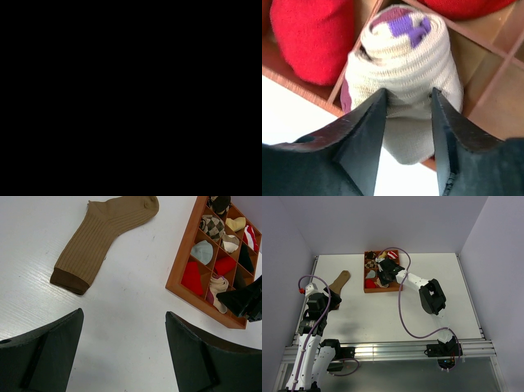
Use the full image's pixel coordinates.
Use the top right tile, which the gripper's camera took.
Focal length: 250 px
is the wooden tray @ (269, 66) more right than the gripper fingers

No.

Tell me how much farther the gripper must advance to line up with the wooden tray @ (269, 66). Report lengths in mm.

20 mm.

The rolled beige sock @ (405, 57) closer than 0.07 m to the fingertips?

Yes.

